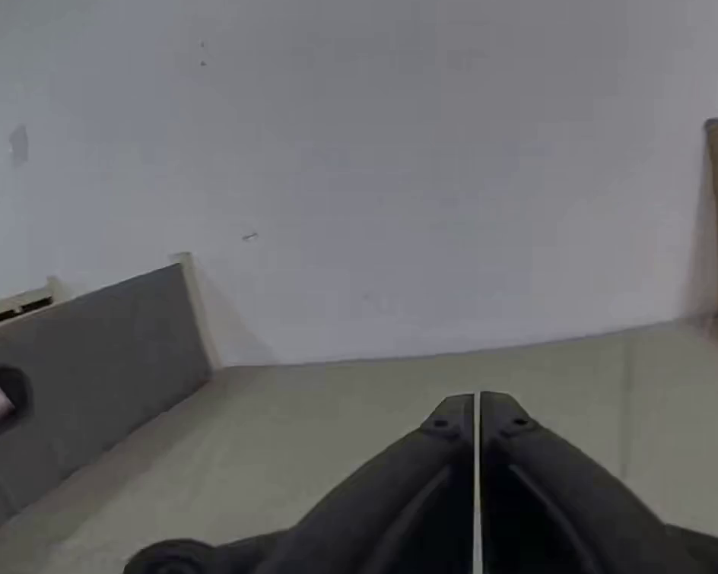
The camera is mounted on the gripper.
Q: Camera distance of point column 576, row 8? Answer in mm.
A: 773 millimetres
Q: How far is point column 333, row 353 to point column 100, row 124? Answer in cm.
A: 118.9 centimetres
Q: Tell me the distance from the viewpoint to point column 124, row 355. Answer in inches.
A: 41.6 inches
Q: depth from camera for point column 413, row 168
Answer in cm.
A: 102.8 centimetres
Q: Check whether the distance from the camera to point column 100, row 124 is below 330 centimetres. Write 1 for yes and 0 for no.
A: 1
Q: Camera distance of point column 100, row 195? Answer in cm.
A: 146.7 centimetres
